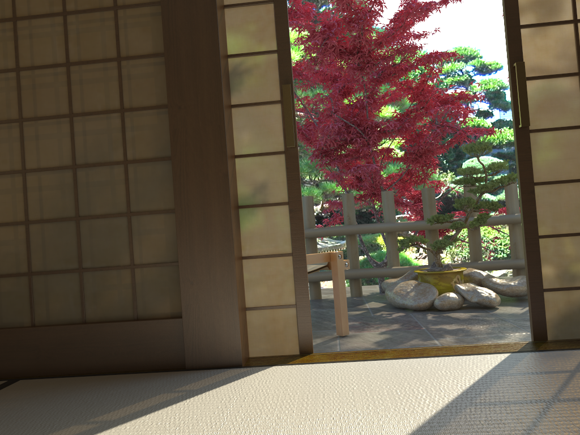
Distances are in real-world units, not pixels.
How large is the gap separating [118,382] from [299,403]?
0.87 meters

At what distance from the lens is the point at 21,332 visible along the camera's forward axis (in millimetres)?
2377

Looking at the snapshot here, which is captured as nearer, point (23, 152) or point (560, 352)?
point (560, 352)

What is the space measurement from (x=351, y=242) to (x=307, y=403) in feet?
11.0

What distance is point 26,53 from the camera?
8.06ft

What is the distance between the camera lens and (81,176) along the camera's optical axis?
7.94ft

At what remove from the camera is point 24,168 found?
2437mm

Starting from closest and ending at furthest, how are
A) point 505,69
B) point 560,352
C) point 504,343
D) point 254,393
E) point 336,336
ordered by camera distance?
point 254,393
point 560,352
point 504,343
point 336,336
point 505,69

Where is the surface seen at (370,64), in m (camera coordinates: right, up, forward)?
(0.79, 1.51, 4.96)

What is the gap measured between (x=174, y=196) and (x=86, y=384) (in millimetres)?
885

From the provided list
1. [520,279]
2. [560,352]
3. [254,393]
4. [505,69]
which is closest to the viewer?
[254,393]

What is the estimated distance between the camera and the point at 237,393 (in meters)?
1.86

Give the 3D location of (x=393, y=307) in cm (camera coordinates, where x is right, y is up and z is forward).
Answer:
(86, -74, 417)

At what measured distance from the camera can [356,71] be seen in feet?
16.6

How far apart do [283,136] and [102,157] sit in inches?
34.5

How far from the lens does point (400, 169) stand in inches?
222

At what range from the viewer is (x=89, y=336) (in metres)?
2.35

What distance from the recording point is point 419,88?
583cm

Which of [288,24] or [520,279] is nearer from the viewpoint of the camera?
[288,24]

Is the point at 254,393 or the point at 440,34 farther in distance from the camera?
the point at 440,34

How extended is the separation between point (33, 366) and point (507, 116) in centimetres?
797

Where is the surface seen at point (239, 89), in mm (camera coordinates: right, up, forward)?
(-251, 631, 2483)

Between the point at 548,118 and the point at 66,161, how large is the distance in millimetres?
2308
